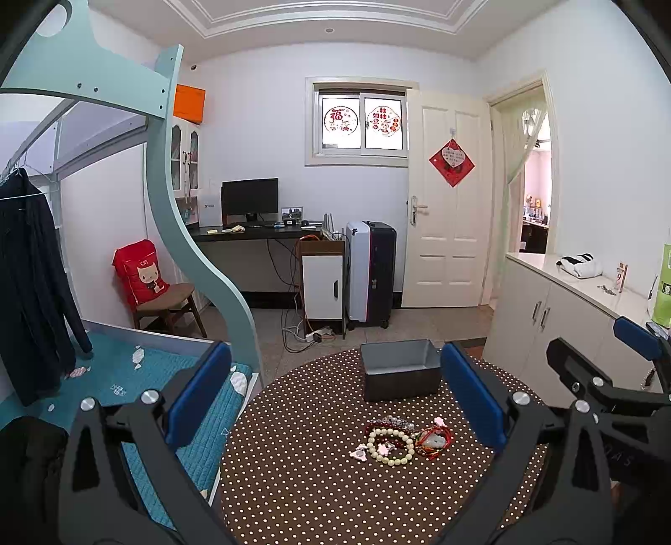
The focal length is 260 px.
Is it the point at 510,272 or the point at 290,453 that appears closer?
the point at 290,453

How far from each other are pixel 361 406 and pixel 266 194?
201.5 centimetres

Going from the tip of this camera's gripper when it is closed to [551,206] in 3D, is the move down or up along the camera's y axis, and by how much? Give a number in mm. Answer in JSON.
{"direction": "up", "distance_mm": 469}

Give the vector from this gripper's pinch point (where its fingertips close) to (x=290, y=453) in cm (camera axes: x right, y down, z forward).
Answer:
(-6.7, 23.5, 17.5)

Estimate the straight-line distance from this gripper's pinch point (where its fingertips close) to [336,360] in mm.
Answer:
442

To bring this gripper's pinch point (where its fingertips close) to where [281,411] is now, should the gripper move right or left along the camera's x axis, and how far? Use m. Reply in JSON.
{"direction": "left", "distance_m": 0.095}

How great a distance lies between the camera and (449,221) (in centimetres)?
212.5

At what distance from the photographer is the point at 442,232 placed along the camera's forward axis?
2.157 meters

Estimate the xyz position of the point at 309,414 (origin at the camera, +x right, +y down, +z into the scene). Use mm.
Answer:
(-46, 244, 388)

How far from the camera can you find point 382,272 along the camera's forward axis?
6.188 ft

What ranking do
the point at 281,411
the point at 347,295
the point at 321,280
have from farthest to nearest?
the point at 347,295 > the point at 321,280 > the point at 281,411

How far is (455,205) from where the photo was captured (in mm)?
2080

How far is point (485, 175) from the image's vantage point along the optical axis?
1979 millimetres

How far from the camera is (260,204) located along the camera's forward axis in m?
2.116

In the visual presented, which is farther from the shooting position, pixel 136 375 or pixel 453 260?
pixel 453 260

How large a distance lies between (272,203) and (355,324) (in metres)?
1.235

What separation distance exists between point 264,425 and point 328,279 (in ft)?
4.616

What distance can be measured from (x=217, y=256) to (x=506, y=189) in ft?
9.567

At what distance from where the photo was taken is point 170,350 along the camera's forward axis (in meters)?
0.906

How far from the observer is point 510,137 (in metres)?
1.774

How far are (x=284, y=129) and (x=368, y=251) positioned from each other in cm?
133.7

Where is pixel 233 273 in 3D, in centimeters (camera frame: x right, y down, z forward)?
(-101.9, 3.2, 242.2)

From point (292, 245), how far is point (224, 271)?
770mm

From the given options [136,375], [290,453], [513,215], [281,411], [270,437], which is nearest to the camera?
[290,453]

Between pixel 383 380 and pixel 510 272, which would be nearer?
pixel 383 380

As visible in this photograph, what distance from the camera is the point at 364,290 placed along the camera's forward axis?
75.91 inches

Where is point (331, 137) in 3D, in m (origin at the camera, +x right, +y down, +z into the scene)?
(-0.041, -1.246, 2.179)
